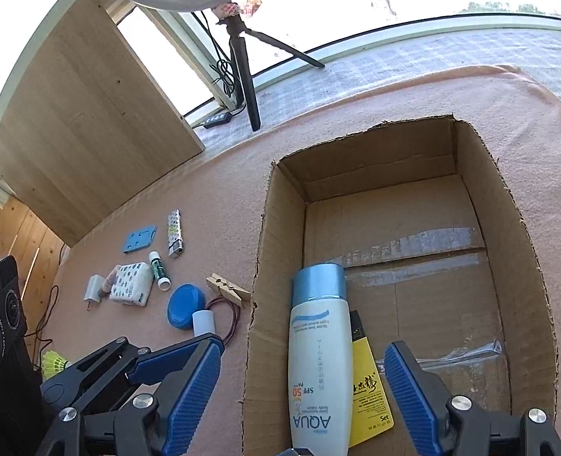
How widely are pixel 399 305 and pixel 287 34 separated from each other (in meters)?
0.541

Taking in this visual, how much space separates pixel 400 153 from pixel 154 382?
0.804 feet

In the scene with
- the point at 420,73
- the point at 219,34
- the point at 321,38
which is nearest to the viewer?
the point at 420,73

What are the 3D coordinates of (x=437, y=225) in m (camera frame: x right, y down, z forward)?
(0.124, -0.006, 0.202)

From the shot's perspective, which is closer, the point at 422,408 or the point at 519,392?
the point at 422,408

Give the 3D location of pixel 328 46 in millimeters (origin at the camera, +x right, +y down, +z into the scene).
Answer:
(87, -371, 479)

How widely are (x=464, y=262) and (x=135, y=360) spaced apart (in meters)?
0.229

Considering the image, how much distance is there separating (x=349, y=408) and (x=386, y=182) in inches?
7.52

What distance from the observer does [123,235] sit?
484 mm

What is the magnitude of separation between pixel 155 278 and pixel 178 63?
437 mm

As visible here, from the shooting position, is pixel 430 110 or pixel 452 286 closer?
pixel 452 286

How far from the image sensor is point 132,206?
531mm

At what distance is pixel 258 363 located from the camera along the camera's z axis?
0.527 ft

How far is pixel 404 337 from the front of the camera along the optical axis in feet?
0.561

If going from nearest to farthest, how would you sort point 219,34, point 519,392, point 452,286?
point 519,392 → point 452,286 → point 219,34

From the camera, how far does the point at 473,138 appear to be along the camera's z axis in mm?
166

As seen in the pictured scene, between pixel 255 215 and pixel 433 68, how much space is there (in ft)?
1.143

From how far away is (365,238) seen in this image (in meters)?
0.228

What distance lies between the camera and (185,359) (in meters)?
0.137

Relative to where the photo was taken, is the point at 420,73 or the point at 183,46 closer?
the point at 420,73

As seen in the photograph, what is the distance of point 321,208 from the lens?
26.9 cm

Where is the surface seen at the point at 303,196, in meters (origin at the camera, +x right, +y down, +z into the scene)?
(0.022, -0.031, 0.275)

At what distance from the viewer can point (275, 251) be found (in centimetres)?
21.2
